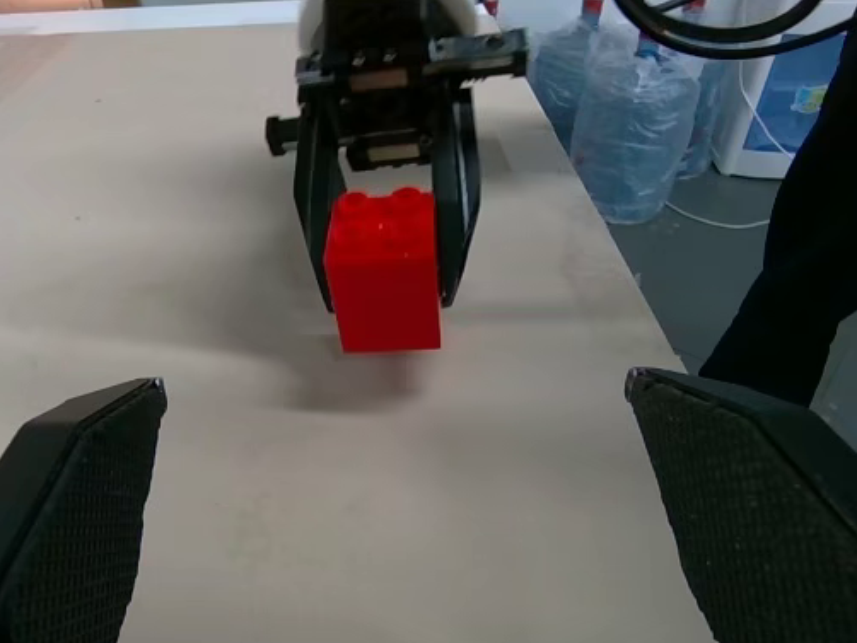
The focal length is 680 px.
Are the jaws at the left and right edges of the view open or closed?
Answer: They are open, with a wide gap between them.
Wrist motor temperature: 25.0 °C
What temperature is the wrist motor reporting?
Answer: The wrist motor is reporting 25.0 °C.
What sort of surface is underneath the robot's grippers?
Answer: A pale beige tabletop
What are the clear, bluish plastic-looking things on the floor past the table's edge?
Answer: They look like large water bottles wrapped in clear plastic.
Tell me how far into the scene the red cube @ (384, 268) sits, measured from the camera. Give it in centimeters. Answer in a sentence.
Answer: I'd estimate 18.5 centimeters.
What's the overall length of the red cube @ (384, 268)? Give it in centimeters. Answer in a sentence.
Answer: It's about 4.5 centimeters long.
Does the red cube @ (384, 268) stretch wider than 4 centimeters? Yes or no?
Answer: no
